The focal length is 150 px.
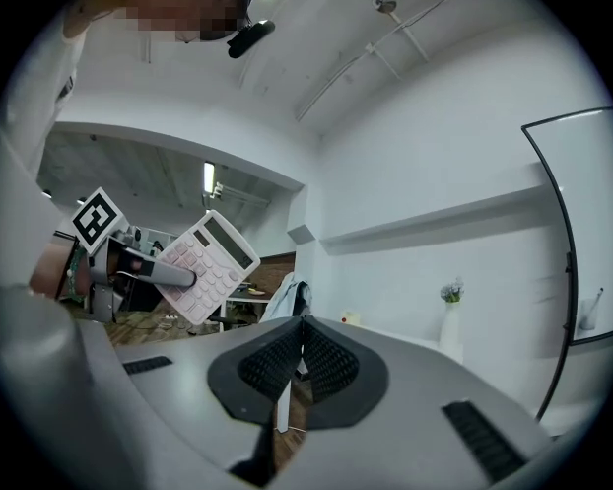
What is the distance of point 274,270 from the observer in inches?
106.10

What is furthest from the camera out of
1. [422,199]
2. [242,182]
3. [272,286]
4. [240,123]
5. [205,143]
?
[242,182]

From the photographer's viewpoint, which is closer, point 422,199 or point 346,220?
point 422,199

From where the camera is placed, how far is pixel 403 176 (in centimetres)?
86.2

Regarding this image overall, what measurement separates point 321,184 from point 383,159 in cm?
79.2

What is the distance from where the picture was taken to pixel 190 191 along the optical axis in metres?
3.927

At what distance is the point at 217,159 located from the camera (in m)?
1.285

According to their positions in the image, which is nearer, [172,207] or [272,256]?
[272,256]

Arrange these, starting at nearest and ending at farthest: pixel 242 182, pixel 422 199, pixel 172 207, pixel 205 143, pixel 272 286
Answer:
pixel 422 199 < pixel 205 143 < pixel 272 286 < pixel 242 182 < pixel 172 207

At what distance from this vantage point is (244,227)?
17.567 ft

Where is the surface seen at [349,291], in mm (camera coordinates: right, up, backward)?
(382, -414, -1270)

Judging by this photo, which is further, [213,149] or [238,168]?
[238,168]

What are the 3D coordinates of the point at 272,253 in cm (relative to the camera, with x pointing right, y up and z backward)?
(-60.7, -15.9, -261.9)

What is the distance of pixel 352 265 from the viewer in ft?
4.265

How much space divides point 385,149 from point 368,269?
100.5cm

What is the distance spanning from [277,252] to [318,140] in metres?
1.863

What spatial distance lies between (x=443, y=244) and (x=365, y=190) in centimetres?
70.1

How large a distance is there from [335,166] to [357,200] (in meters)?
0.619

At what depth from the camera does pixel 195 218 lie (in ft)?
17.352

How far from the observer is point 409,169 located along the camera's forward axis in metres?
0.828

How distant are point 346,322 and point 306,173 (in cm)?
161.7

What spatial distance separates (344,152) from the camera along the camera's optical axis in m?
1.444

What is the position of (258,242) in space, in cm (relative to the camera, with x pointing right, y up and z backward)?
(-115.3, 7.1, -349.7)
